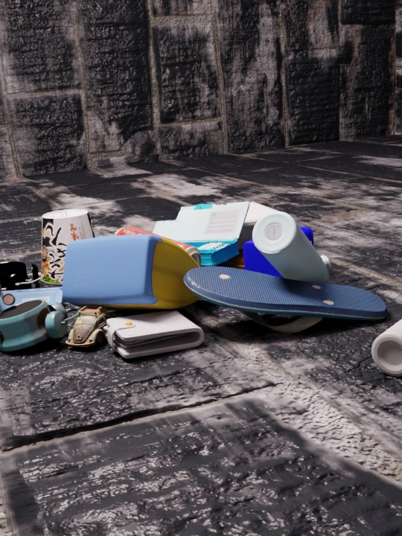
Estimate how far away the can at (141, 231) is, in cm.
123.8
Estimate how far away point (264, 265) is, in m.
1.131
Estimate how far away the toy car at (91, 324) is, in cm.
96.5
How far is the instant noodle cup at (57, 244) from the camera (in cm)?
129.4
